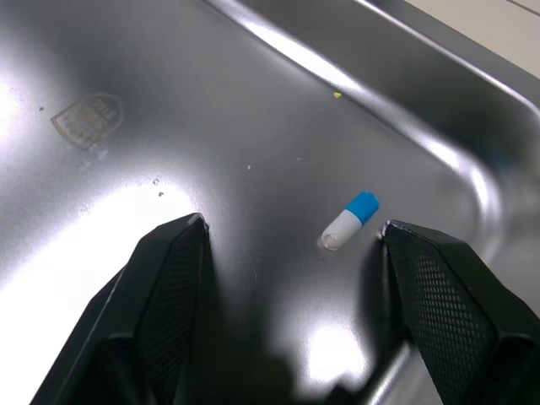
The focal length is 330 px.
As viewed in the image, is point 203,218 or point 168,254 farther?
point 203,218

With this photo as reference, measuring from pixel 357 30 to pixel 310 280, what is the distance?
88mm

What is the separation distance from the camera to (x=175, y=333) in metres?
0.075

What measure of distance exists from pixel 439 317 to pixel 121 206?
0.093 m

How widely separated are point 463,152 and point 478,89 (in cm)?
2.1

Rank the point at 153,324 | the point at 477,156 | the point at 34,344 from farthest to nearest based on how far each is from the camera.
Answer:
the point at 477,156, the point at 34,344, the point at 153,324

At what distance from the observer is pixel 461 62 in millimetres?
105

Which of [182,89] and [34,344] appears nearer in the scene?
[34,344]

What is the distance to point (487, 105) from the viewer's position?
105mm

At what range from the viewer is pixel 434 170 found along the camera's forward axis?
4.52 inches

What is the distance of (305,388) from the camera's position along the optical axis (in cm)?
8.8

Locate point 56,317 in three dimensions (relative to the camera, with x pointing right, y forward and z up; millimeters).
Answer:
(-59, 90, -31)

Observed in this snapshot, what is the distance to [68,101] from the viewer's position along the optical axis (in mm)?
117

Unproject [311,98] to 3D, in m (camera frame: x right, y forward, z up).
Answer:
(0.015, 0.124, 0.040)

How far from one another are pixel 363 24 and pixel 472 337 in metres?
0.103

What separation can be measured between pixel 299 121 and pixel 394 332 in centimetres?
7.6

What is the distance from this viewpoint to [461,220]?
4.28 inches

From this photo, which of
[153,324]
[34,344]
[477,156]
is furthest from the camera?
[477,156]

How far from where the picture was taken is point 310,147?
0.116m

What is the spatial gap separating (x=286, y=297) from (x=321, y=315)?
0.011 meters

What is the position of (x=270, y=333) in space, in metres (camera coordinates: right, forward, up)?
(0.000, 0.093, -0.037)

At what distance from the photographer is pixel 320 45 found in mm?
123
